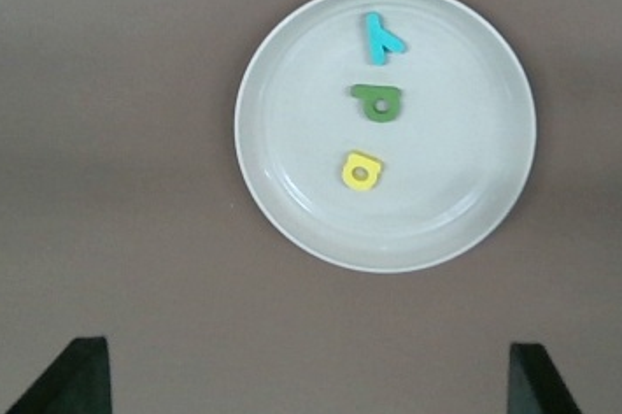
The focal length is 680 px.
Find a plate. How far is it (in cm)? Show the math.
Position in the image: (384, 176)
Endpoints: (235, 128), (535, 128)
Apparent size = 535 − 235 = 300 px
Physical size ≈ 19.7 cm
Distance from the camera = focal length × physical size ÷ apparent size = 680 × 19.7 ÷ 300 = 44.7 cm
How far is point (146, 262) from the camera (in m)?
0.513
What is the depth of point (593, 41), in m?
0.446
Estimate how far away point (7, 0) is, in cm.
46.8
